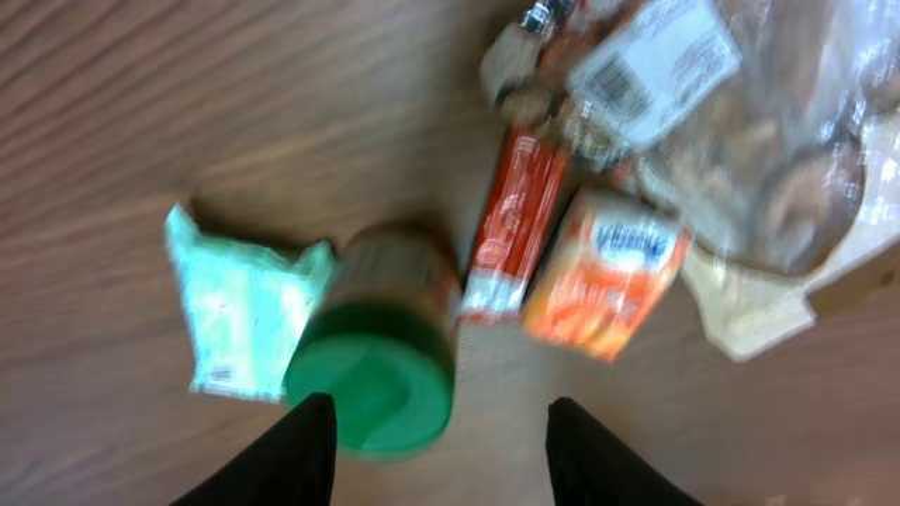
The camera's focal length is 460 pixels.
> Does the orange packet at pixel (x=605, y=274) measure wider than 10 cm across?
nope
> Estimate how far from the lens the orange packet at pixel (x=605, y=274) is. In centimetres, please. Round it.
20 cm
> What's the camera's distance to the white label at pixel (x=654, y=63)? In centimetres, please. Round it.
15 cm
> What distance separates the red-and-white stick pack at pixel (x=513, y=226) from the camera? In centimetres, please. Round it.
21 cm
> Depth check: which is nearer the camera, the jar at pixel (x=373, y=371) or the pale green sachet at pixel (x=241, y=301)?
the jar
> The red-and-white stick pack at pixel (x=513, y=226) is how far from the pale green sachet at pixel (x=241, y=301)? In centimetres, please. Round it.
14 cm
